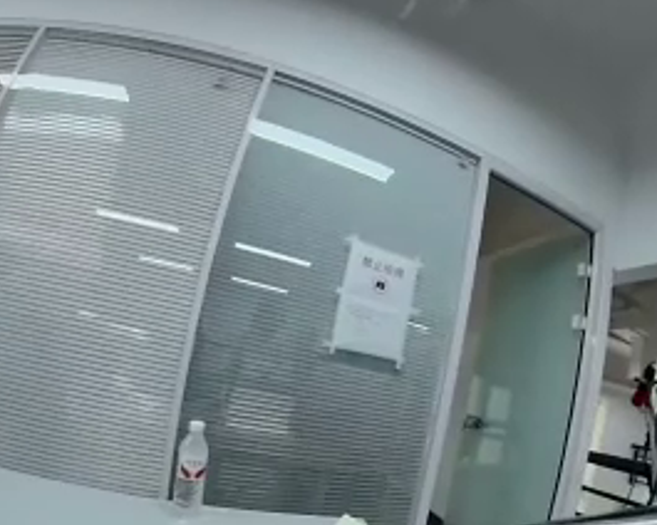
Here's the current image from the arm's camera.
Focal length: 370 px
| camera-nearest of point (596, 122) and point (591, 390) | Point (591, 390) |
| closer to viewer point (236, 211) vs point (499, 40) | Point (236, 211) |
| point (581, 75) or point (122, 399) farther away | Point (581, 75) |
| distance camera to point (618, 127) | 7.6ft |
